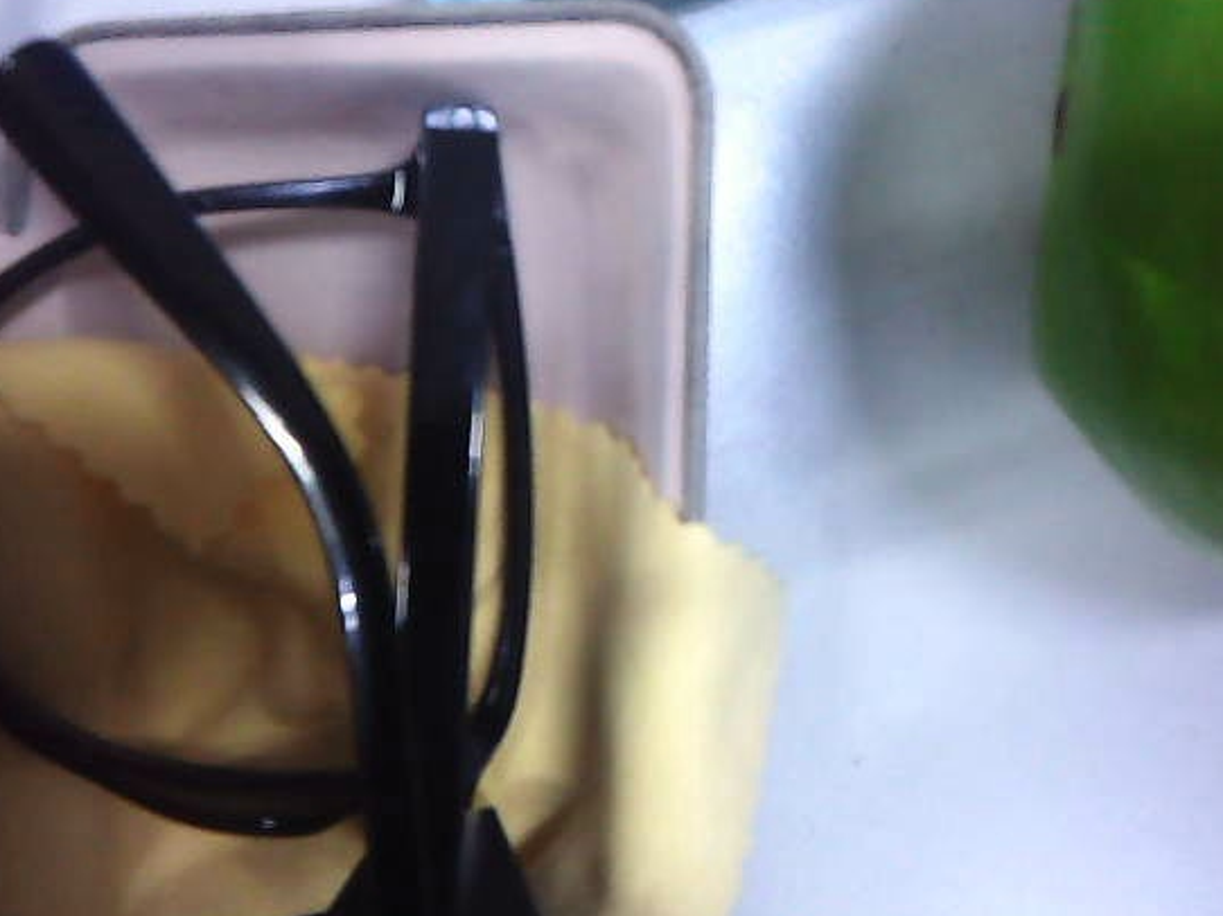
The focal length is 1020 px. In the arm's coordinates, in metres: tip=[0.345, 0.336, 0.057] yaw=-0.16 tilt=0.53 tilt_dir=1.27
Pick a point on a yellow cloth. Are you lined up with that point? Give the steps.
Yellow cloth: at (684, 684)
Spot straight below the gripper: (442, 831)
Error right in the picture ≈ 0.025 m
Error up in the picture ≈ 0.010 m
Picture right, in the arm's axes = (cos(yaw), sin(yaw)) = (cos(-0.16), sin(-0.16)) = (0.987, -0.159)
Picture up, in the arm's axes = (-sin(yaw), cos(yaw)) = (0.159, 0.987)
Move = error right × picture right + error up × picture up = 0.025 × (0.987, -0.159) + 0.010 × (0.159, 0.987) = (0.026, 0.006) m
New position = tip + move = (0.345, 0.336) + (0.026, 0.006) = (0.371, 0.342) m
Length of the move = √(0.026² + 0.006²) = 0.027 m
Lined up (within 0.02 m)? 0.027 ≥ 0.02, so no
